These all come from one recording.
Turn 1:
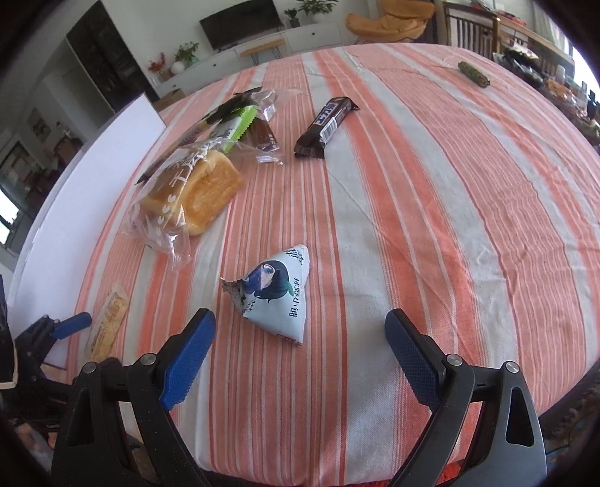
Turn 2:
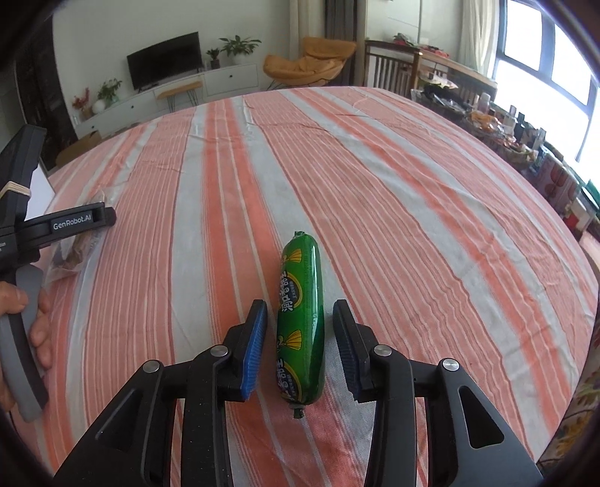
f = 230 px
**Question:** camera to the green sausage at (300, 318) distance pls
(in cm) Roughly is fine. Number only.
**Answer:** 10

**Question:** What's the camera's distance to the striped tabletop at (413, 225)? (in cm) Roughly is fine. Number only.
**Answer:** 17

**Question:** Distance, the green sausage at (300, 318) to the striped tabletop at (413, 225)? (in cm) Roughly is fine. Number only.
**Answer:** 13

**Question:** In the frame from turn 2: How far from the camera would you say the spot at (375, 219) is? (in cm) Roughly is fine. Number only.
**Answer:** 17

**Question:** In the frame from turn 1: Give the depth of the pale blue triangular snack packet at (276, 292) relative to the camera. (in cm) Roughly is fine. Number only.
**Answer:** 11

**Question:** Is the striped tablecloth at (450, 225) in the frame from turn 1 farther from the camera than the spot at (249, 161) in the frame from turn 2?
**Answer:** No.

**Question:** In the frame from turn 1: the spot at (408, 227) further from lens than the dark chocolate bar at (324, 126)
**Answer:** No.

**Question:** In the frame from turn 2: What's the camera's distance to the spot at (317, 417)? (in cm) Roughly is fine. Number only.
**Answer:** 9

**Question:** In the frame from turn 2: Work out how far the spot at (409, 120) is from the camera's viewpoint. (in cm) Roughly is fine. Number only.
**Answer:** 34

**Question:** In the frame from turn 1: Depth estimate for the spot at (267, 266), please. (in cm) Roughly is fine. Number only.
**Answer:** 12

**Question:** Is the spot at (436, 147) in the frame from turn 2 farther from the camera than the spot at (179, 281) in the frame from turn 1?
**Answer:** Yes.

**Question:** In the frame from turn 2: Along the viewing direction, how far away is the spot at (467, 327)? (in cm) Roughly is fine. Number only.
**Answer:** 11

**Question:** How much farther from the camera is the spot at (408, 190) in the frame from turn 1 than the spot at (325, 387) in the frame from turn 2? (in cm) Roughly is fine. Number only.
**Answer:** 5

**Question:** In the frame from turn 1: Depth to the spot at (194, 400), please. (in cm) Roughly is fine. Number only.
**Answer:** 12

